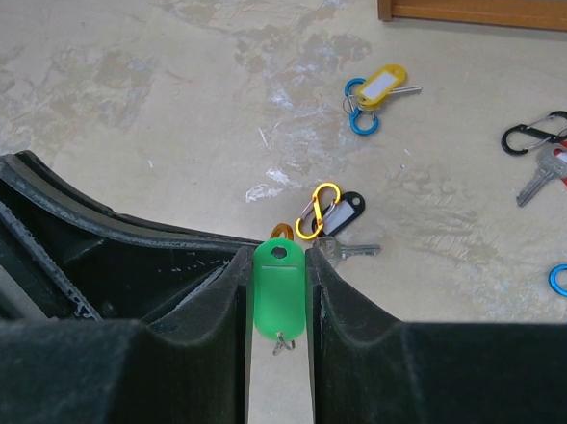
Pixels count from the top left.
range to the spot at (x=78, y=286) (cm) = 12.5
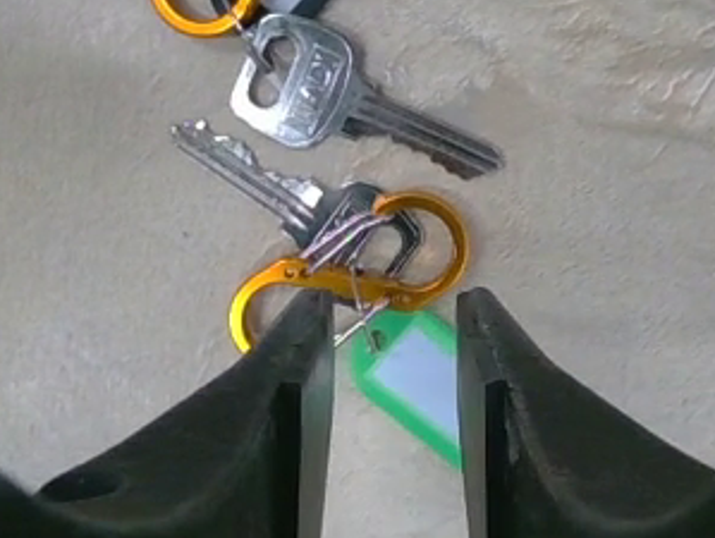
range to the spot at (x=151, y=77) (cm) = 18.4
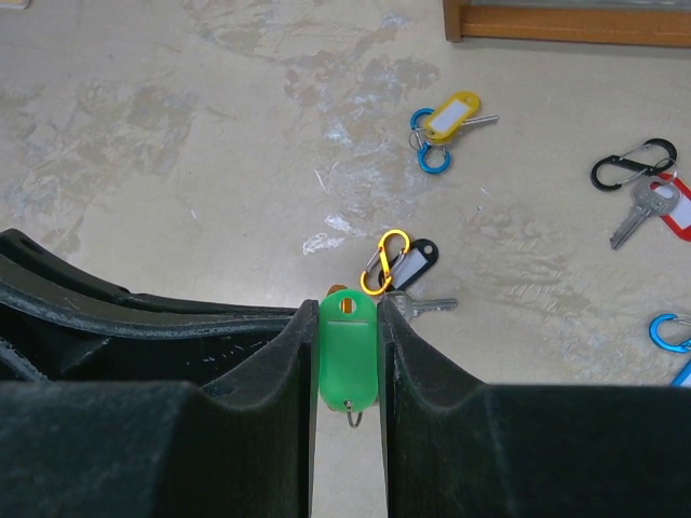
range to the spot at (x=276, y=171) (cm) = 34.3
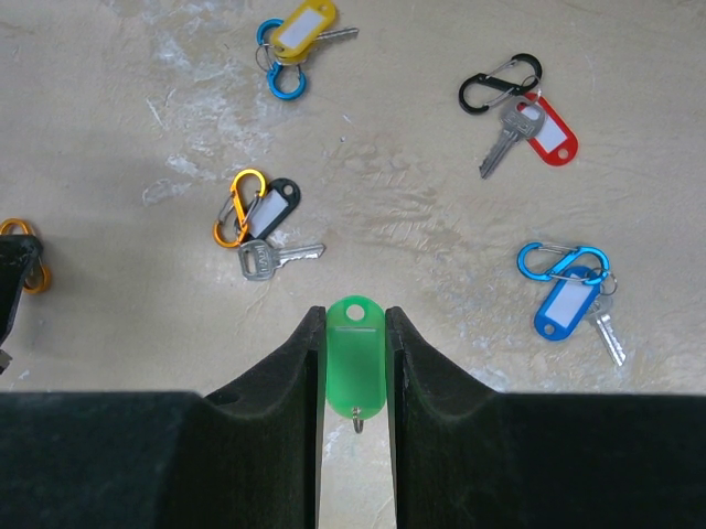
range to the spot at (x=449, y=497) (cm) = 6.0
